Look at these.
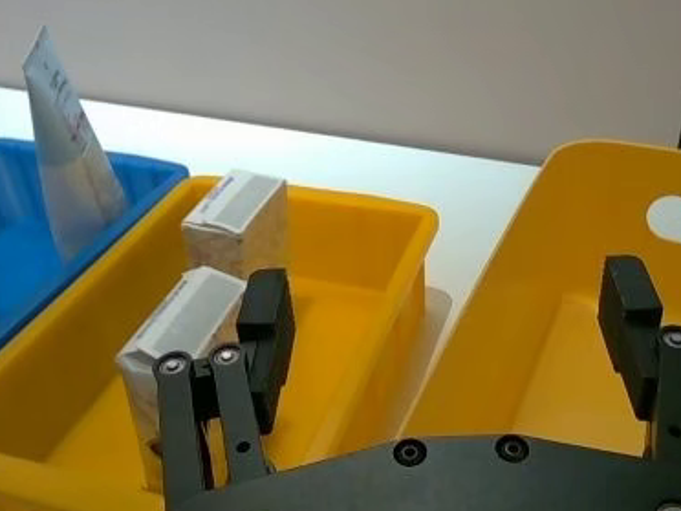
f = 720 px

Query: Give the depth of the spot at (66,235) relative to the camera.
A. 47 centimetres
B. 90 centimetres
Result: A
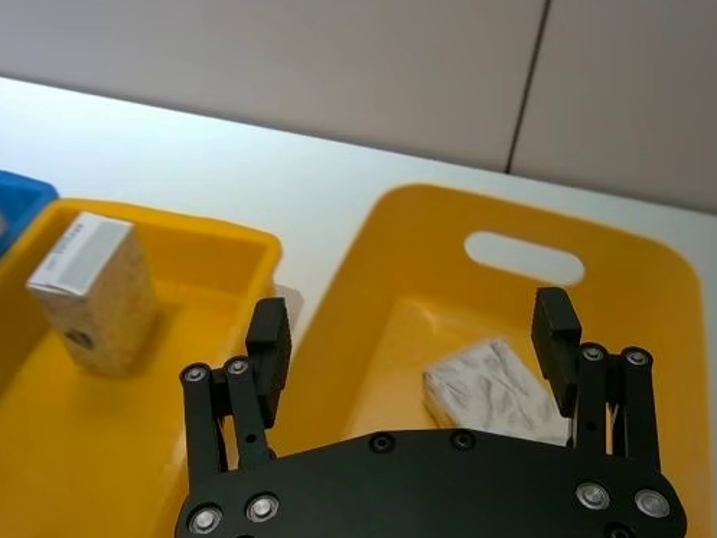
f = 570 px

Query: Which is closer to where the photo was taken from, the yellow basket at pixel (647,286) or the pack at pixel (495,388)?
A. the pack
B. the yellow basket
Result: A
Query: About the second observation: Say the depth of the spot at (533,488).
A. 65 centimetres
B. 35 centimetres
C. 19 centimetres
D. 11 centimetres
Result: D
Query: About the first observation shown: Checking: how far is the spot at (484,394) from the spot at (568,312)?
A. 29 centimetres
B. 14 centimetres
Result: B
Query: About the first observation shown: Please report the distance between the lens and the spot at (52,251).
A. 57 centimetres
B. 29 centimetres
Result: A
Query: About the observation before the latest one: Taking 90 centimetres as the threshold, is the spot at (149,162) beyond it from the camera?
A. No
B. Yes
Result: A
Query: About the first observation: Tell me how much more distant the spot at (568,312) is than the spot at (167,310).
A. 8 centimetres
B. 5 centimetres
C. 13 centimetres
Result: C
